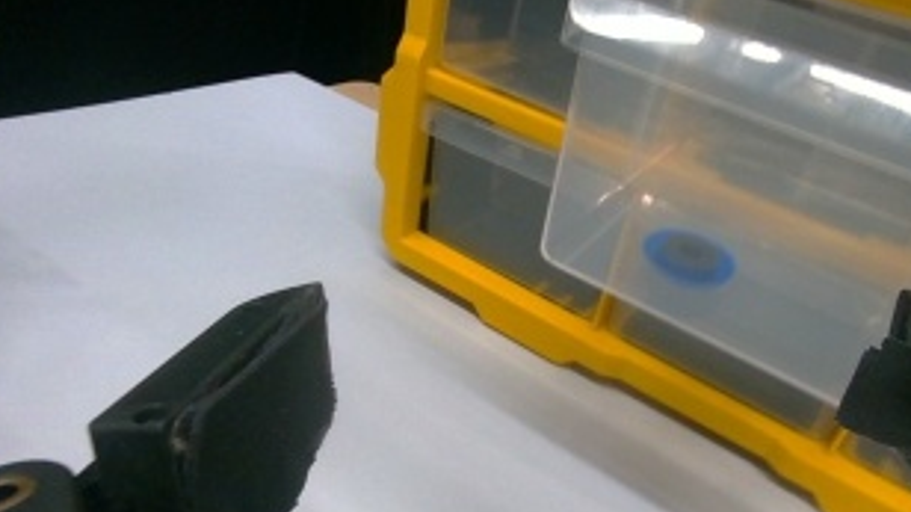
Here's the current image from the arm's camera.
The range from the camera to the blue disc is 17.8 cm.
